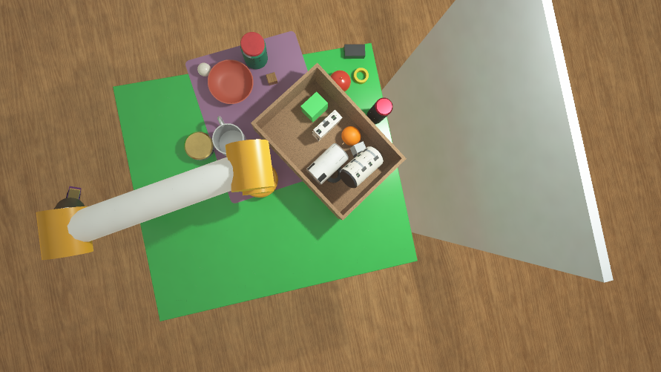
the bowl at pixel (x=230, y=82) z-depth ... 1.2 m
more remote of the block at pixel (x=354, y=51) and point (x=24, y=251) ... point (x=24, y=251)
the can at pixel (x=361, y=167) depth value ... 1.1 m
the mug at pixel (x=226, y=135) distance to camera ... 1.2 m
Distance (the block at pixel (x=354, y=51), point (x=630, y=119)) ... 2.1 m
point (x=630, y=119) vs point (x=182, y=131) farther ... point (x=630, y=119)
